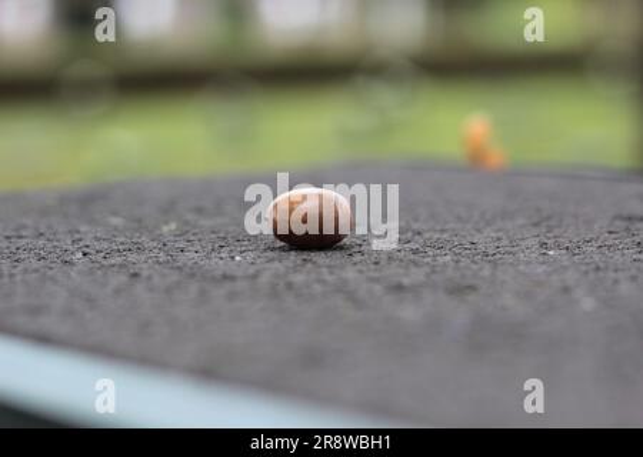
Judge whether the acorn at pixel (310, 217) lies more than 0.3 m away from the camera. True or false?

True.

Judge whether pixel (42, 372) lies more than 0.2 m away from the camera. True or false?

True.

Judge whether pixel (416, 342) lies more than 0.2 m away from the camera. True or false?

True.

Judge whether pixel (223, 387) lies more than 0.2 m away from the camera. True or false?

True.

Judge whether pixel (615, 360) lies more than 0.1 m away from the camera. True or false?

True.

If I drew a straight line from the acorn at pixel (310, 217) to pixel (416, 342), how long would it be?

Around 0.08 m.

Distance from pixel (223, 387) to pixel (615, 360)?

Around 0.07 m.

